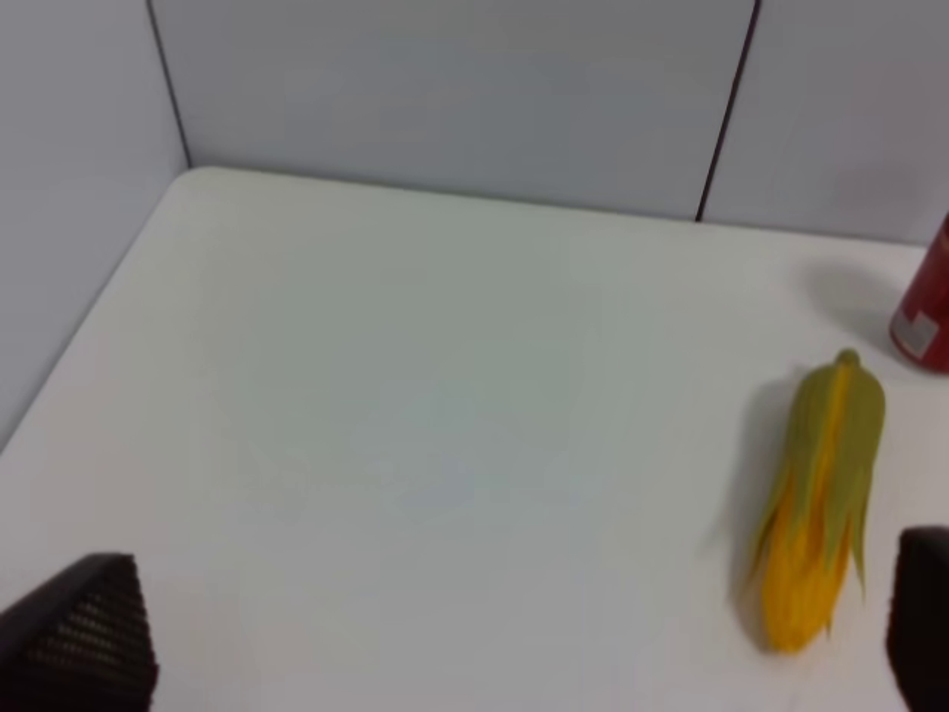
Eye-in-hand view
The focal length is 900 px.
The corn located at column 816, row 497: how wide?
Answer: 4.5 centimeters
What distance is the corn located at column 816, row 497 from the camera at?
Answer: 41.2 centimeters
